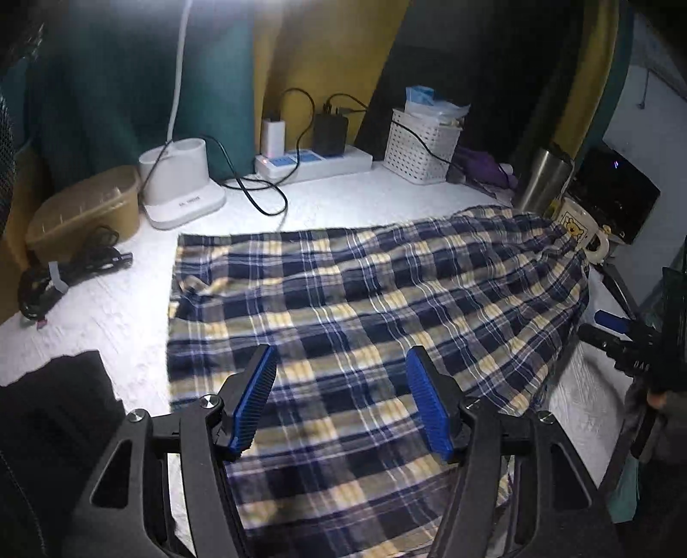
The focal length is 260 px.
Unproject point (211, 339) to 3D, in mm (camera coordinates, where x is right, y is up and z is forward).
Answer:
(-93, -39, 170)

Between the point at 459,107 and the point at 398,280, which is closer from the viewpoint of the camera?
the point at 398,280

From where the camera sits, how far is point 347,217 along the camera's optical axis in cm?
31.7

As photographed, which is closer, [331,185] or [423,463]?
[423,463]

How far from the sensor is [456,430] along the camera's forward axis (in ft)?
0.218

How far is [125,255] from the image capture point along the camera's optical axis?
19.9cm

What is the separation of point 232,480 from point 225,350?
0.294 feet

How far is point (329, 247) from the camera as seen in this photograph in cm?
25.5

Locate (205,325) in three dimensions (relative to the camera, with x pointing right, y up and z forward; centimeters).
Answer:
(-10.1, -3.0, 17.5)

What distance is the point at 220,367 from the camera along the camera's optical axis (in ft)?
0.521

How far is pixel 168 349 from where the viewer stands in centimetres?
15.5

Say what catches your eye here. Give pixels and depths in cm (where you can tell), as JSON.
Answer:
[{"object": "white table", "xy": [107, 310]}, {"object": "white basket", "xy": [417, 148], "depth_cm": 37.8}, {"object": "steel tumbler", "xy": [542, 180], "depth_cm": 34.5}, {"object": "tan tub", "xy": [86, 215]}, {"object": "bear mug", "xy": [579, 227]}, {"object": "plaid pants", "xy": [365, 300], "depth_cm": 21.4}]

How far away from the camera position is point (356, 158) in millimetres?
399

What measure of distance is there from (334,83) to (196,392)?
42.1 cm

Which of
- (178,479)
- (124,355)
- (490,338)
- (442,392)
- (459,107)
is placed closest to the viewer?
(442,392)

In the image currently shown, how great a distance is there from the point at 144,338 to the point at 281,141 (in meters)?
0.321

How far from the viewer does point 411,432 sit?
0.143 meters

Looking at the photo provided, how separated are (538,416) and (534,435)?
10mm
